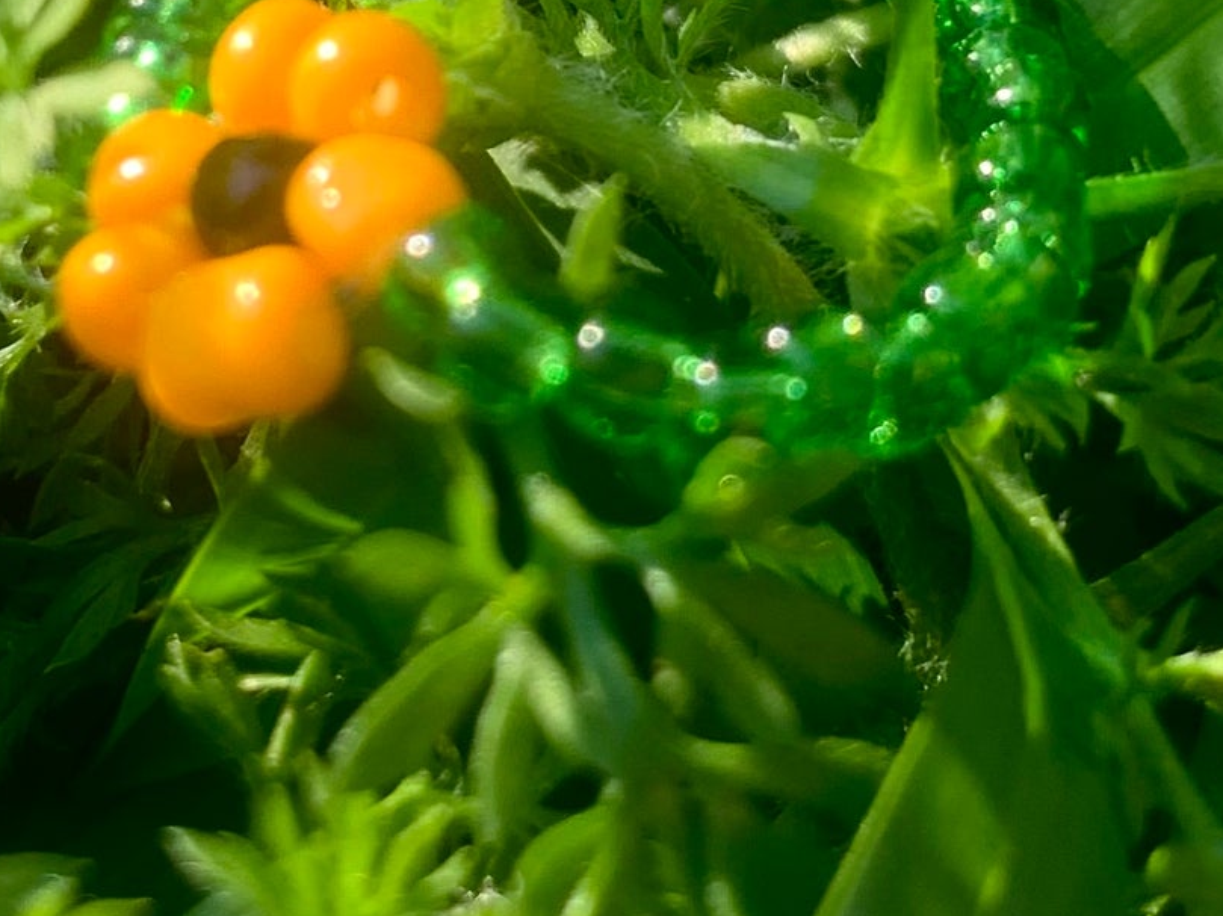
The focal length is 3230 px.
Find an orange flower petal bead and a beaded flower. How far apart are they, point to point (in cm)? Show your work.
Orange flower petal bead: at (242, 340), depth ≈ 7.0 cm
Beaded flower: at (260, 216), depth ≈ 7.2 cm
Difference across the image ≈ 0.3 cm
Depth difference = 7.2 − 7.0 = 0.2 cm
Straight-line distance = √(difference across the image² + depth difference²) = √(0.3² + 0.2²) = 0.4 cm
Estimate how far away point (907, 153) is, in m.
0.074
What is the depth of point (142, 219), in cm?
7.2
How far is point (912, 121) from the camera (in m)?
0.073
